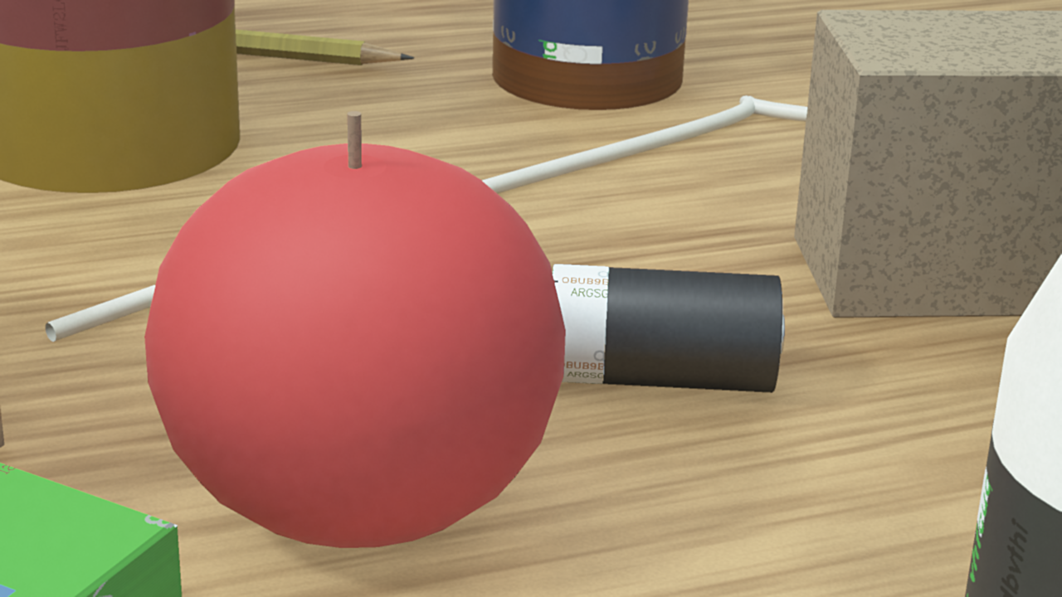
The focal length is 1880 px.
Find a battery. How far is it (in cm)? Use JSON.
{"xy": [671, 327], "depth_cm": 40.1}
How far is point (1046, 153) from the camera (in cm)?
43.3
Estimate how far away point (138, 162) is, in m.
0.502
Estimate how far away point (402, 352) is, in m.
0.317
